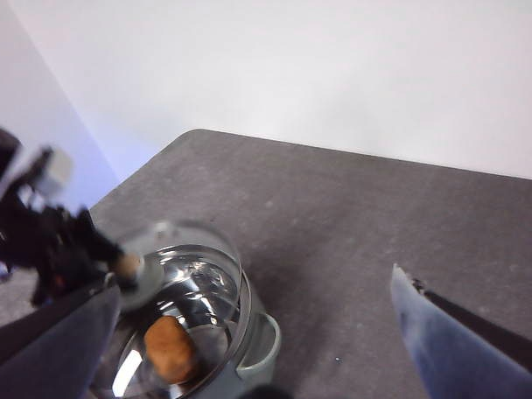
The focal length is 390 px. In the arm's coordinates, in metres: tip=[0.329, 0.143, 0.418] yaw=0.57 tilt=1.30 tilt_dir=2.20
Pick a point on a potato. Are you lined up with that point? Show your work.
Potato: at (169, 349)
Spot straight below the gripper: (289, 392)
Error right in the picture ~ -0.165 m
Error up in the picture ~ 0.180 m
Picture right, in the arm's axes = (cos(yaw), sin(yaw)) = (cos(0.57), sin(0.57)) = (0.842, 0.540)
Picture up, in the arm's axes = (-sin(yaw), cos(yaw)) = (-0.540, 0.842)
Move = error right * picture right + error up * picture up = -0.165 * (0.842, 0.540) + 0.180 * (-0.540, 0.842) = (-0.236, 0.062) m
Target = tip + move = (0.329, 0.143) + (-0.236, 0.062) = (0.093, 0.205) m
Length of the move = sqrt((-0.236)**2 + 0.062**2) = 0.244 m
Lined up (within 0.02 m)? 0.244 >= 0.02, so no
